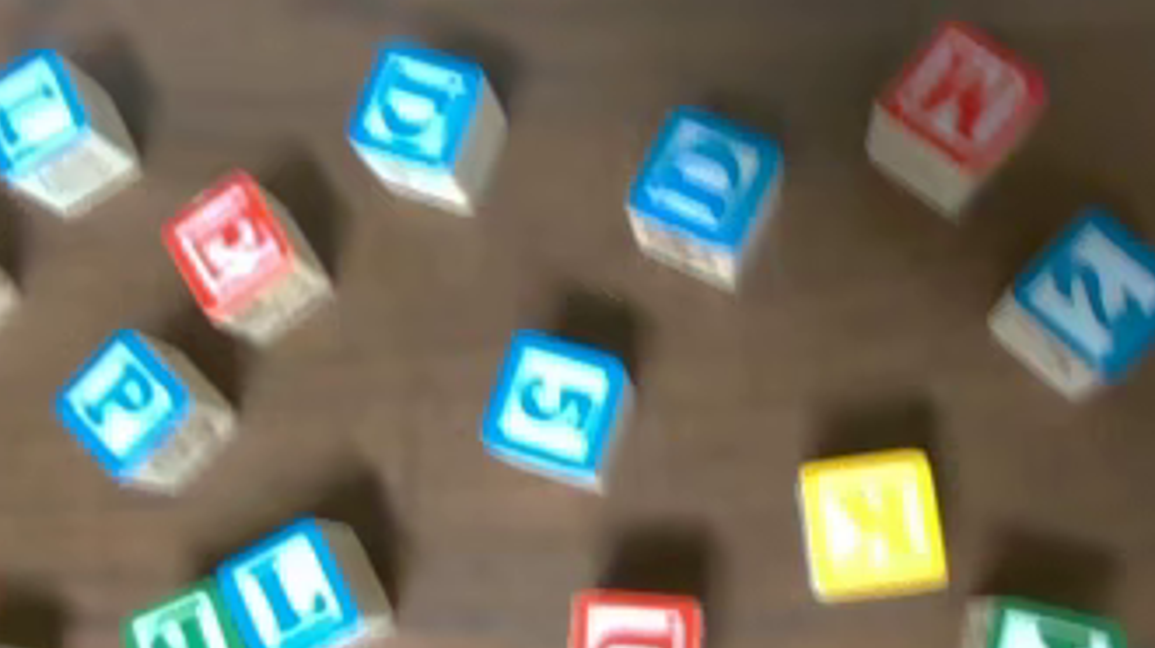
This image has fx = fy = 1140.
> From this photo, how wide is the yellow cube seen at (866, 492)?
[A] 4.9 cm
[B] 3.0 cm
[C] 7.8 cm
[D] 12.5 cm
B
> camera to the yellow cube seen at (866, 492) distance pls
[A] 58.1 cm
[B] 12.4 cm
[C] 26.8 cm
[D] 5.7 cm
C
